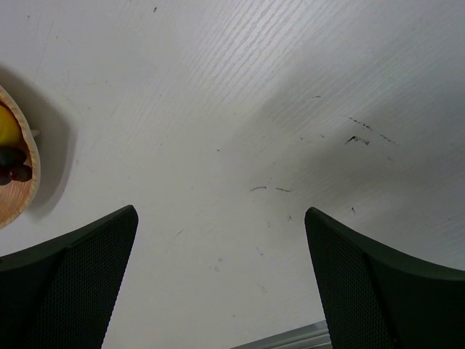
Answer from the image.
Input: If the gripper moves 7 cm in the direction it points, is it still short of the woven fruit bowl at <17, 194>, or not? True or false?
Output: true
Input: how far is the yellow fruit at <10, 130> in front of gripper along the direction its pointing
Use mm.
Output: It's 152 mm.
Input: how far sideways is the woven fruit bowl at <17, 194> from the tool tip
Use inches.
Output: Estimate: 11.2 in left.
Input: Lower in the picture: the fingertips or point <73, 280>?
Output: In the picture, point <73, 280> appears lower than the fingertips.
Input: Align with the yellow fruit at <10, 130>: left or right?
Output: left
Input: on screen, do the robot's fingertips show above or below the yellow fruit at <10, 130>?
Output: In the image, the robot's fingertips are below the yellow fruit at <10, 130>.
